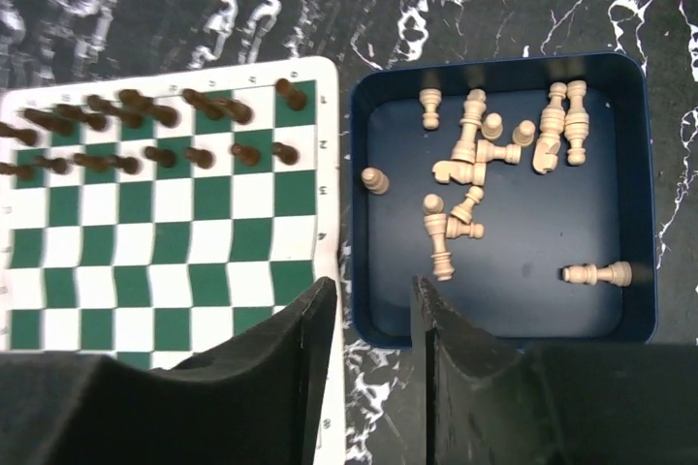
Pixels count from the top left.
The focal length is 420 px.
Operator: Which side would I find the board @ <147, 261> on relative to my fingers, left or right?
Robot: Left
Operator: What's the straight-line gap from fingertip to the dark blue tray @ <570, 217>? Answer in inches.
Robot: 8.2 in
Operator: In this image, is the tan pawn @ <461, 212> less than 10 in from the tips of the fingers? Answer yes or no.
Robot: Yes
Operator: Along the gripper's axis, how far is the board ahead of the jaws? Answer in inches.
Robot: 5.3 in
